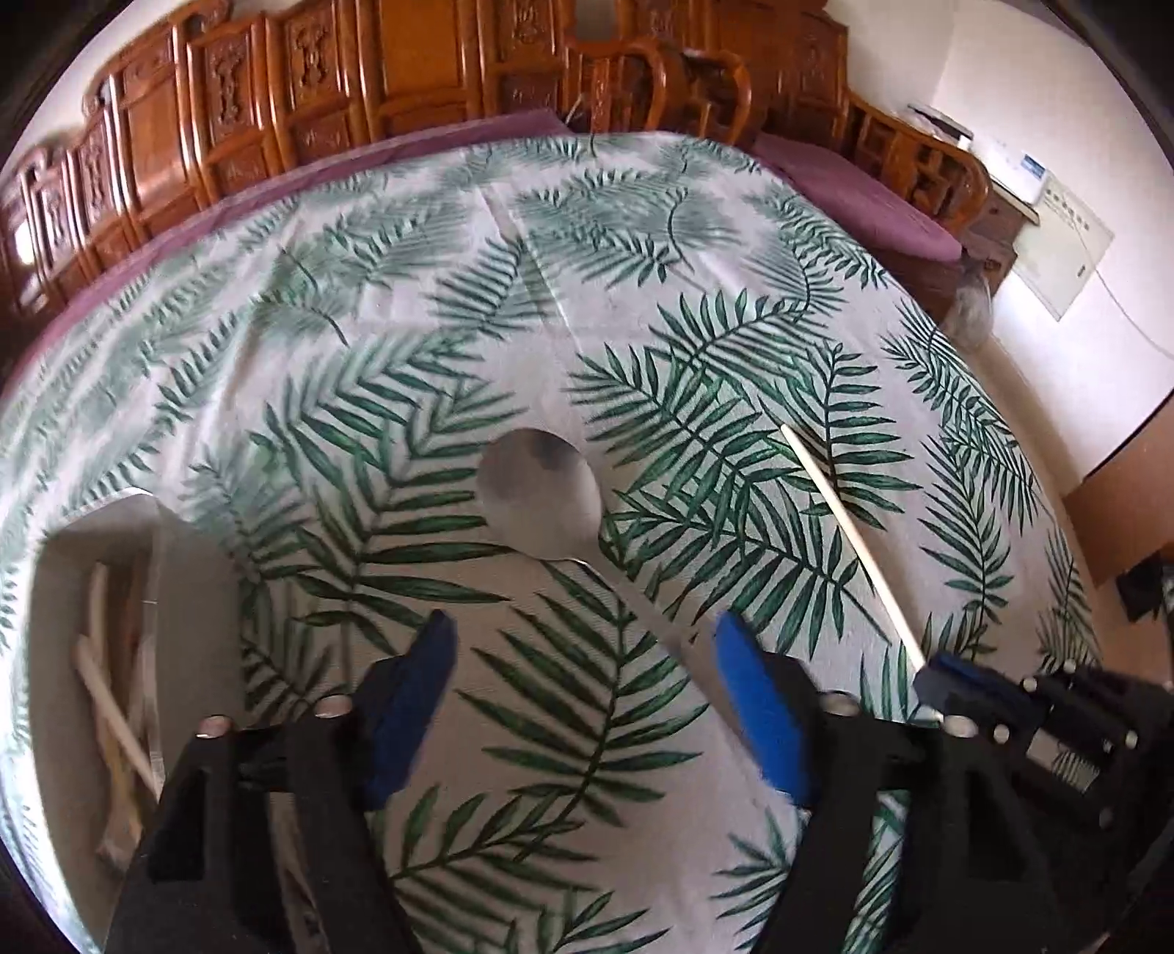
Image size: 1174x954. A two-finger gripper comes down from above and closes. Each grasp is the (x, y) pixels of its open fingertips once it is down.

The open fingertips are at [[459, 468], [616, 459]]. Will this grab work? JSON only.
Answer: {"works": true}

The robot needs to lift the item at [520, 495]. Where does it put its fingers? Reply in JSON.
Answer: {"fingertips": [[424, 536], [632, 441]]}

